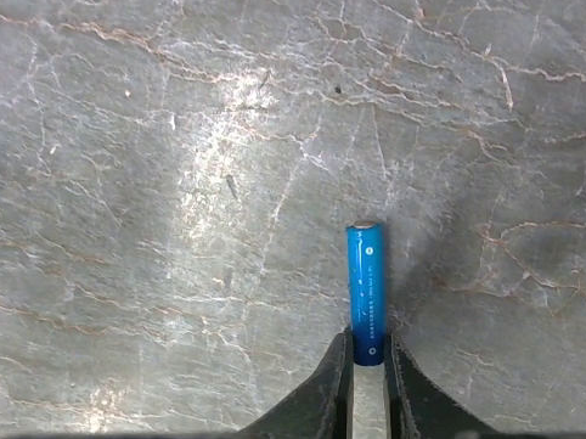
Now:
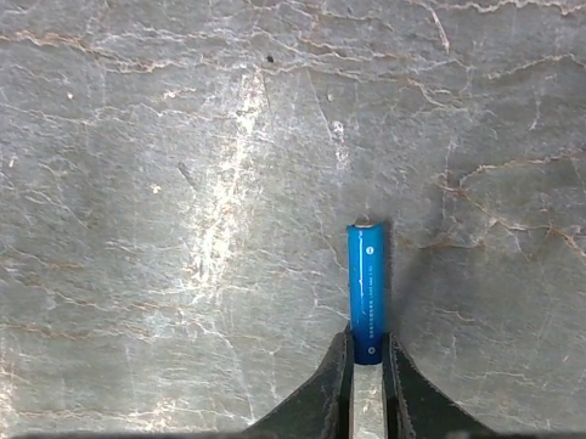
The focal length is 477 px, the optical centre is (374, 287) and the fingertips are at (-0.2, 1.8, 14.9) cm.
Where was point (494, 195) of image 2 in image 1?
[531, 250]
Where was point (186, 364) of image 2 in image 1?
[200, 372]
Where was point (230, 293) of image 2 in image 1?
[257, 309]
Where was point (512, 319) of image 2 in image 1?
[528, 368]
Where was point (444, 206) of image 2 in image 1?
[482, 254]
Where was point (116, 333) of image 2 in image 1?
[132, 333]
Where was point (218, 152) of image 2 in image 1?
[269, 171]
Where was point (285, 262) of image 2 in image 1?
[318, 286]
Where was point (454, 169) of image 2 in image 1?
[497, 221]
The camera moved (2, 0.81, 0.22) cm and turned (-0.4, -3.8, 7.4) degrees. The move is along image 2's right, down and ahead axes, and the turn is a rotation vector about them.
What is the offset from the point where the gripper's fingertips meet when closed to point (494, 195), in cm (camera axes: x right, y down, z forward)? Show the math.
In image 1: (531, 250)
Lens distortion: small
With the camera's turn undone = (531, 250) rotated by (0.4, 3.8, -7.4) degrees = (560, 223)
Parallax in x = 560 − 494 = 66 px
Pixels from centre = 560 − 374 = 186 px
Depth = (focal length × move right − pixels from centre × move ahead) ÷ parallax = (477 × 2 − 186 × 0.22) ÷ 66 = (954 − 40.92) ÷ 66 = 913.08 ÷ 66 = 13.8 cm
Right of the camera = (x − centre x) × depth ÷ focal length = (494 − 374) × 13.8 ÷ 477 = 3.5 cm
Down from the camera = (y − centre y) × depth ÷ focal length = (195 − 287) × 13.8 ÷ 477 = -2.7 cm
From the fingertips = (right, down, depth) − fingertips = (3.5, -2.7, 13.8) − (-0.2, 1.8, 14.9) = (3.7, -4.5, -1.1) cm
Between the fingers? no
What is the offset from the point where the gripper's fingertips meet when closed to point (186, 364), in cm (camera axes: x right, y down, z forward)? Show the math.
In image 1: (200, 372)
Lens distortion: small
With the camera's turn undone = (200, 372) rotated by (0.4, 3.8, -7.4) degrees = (247, 386)
Parallax in x = 247 − 186 = 61 px
Pixels from centre = 247 − 374 = -127 px
Depth = (focal length × move right − pixels from centre × move ahead) ÷ parallax = (477 × 2 − (-127) × 0.22) ÷ 61 = (954 − (-27.94)) ÷ 61 = 981.94 ÷ 61 = 16.1 cm
Right of the camera = (x − centre x) × depth ÷ focal length = (186 − 374) × 16.1 ÷ 477 = -6.3 cm
Down from the camera = (y − centre y) × depth ÷ focal length = (364 − 287) × 16.1 ÷ 477 = 2.6 cm
From the fingertips = (right, down, depth) − fingertips = (-6.3, 2.6, 16.1) − (-0.2, 1.8, 14.9) = (-6.1, 0.8, 1.2) cm
Between the fingers? no
